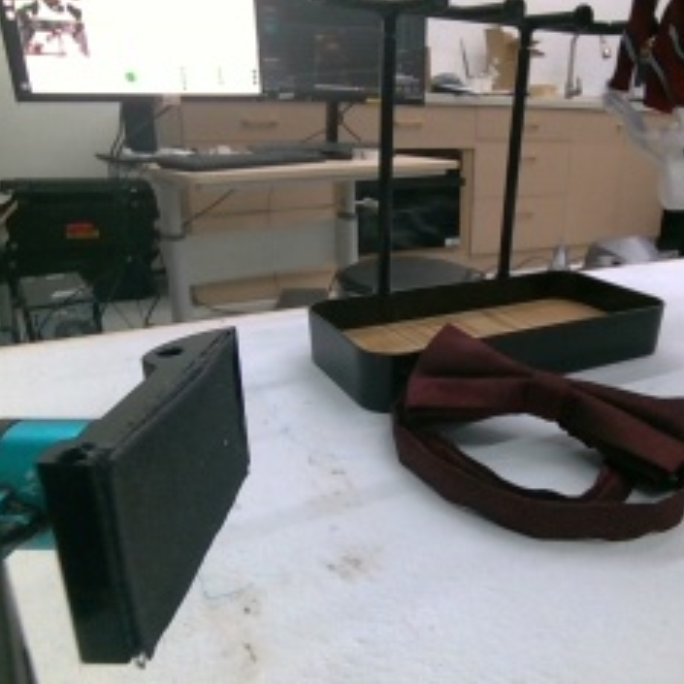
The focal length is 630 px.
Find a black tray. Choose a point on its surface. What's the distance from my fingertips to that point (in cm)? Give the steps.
Where the fingertips would meet: pixel (485, 376), depth ≈ 11.4 cm
Black tray: pixel (577, 327), depth ≈ 33.9 cm
Ahead = object depth − fingertip depth = 33.9 − 11.4 = 22.5 cm
Right of the fingertips ≈ 6.9 cm
Down from the fingertips ≈ -1.1 cm
Distance = √(ahead² + right² + down²) = √(22.5² + 6.9² + (-1.1)²) = 23.6 cm
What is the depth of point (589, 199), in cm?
308.3
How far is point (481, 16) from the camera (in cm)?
33.4
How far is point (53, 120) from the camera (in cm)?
261.6
